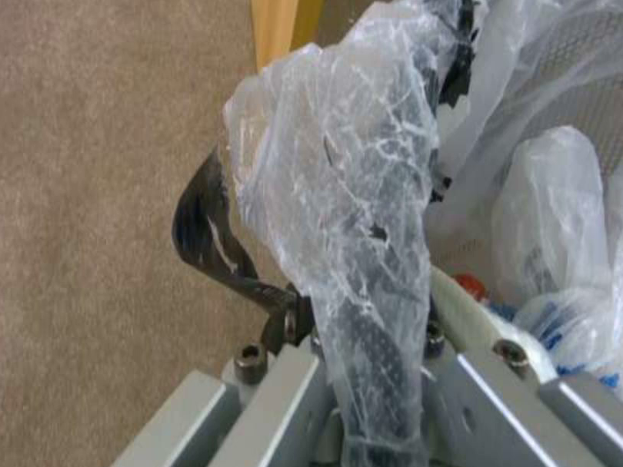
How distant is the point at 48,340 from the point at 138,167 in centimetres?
20.0

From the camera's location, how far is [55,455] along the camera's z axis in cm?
39.1

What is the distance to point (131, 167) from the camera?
20.70 inches

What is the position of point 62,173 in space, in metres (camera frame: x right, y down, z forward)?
(-0.331, -0.060, 0.503)

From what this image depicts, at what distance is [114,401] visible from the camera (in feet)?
1.382

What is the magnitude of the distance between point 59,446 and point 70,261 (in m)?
0.163

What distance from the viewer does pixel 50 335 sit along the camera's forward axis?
0.430 m

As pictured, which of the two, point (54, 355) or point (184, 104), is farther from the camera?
point (184, 104)

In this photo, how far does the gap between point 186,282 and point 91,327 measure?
0.113 meters

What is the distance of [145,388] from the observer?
433 millimetres

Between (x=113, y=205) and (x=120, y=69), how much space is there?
183mm

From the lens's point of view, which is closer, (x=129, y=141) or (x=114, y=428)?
(x=114, y=428)

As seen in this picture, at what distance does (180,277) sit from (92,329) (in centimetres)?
10.8

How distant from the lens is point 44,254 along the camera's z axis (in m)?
0.461

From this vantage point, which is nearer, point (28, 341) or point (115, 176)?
point (28, 341)

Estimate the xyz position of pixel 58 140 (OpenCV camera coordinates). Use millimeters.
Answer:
(-346, -96, 519)

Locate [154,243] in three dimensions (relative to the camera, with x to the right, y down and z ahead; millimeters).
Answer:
(-205, 10, 493)

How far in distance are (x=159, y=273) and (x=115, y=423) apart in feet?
0.459

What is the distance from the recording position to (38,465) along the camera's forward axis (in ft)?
1.262

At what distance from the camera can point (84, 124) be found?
21.08 inches

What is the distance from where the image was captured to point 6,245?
17.96 inches
